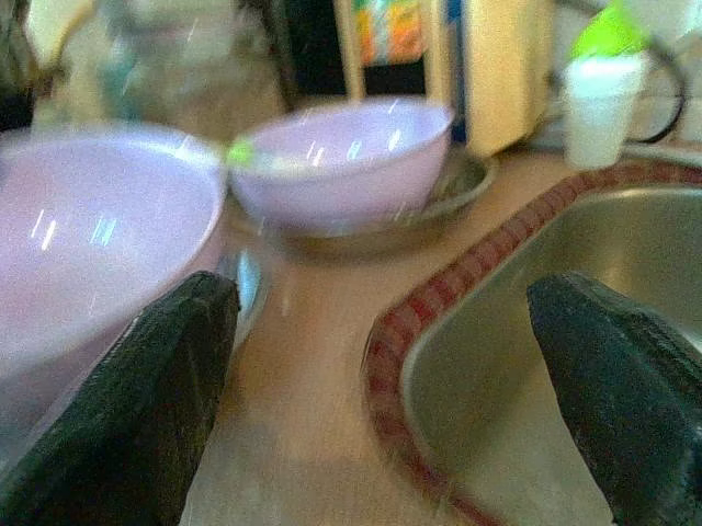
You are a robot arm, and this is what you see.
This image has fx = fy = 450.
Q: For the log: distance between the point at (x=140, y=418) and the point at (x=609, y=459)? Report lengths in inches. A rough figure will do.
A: 3 in
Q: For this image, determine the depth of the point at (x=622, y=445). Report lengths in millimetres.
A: 68 mm
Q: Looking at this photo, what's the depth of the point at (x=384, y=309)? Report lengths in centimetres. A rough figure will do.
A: 21 cm
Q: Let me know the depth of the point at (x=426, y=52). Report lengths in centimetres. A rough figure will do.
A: 34 cm
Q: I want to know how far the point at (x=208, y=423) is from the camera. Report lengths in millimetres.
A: 80 mm
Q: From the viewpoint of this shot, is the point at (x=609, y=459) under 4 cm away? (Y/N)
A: N
